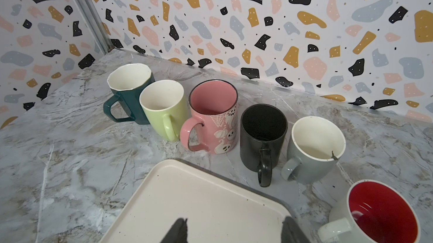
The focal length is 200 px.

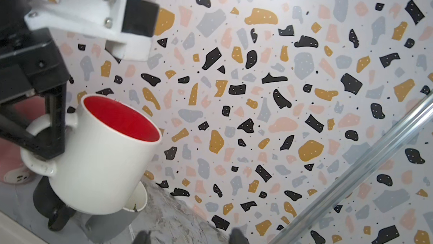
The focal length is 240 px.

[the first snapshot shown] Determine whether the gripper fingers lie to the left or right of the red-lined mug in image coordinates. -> Left
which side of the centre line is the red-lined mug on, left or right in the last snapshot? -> Left
